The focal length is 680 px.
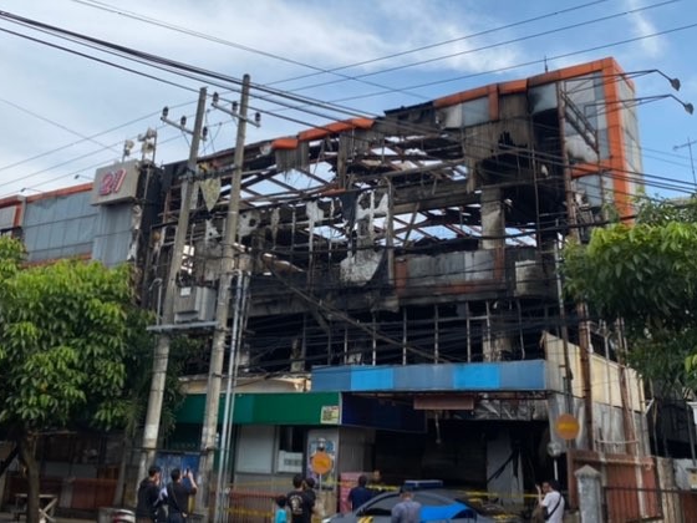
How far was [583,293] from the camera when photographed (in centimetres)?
1120

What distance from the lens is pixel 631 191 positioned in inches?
836

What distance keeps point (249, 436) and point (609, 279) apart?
1152 centimetres

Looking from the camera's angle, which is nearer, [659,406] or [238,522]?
[238,522]

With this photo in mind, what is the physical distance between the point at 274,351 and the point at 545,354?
10.1m

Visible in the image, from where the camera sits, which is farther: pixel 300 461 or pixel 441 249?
pixel 441 249

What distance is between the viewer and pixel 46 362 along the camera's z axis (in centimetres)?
1598

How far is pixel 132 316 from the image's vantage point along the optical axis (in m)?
18.7

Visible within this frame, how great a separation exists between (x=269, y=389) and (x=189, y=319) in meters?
3.86

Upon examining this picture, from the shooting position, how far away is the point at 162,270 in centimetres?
2584

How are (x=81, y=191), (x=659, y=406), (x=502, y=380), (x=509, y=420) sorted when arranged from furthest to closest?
(x=81, y=191)
(x=659, y=406)
(x=509, y=420)
(x=502, y=380)

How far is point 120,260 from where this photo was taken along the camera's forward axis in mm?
26576

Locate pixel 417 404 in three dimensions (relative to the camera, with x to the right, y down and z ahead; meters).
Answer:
(1.70, 3.50, 16.83)

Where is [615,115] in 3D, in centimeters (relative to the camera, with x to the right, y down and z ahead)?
(828, -453, 2128)

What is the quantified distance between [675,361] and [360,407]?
8.94m

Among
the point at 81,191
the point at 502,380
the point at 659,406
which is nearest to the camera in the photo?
the point at 502,380

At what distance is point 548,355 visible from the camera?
17.6m

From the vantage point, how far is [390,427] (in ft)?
60.4

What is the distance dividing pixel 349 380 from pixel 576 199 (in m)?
8.98

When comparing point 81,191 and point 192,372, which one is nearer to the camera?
point 192,372

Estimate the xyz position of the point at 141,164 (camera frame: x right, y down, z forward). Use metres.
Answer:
(-8.32, -3.87, 27.42)

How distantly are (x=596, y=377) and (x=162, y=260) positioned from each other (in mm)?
16168

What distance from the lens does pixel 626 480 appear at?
16.2 meters
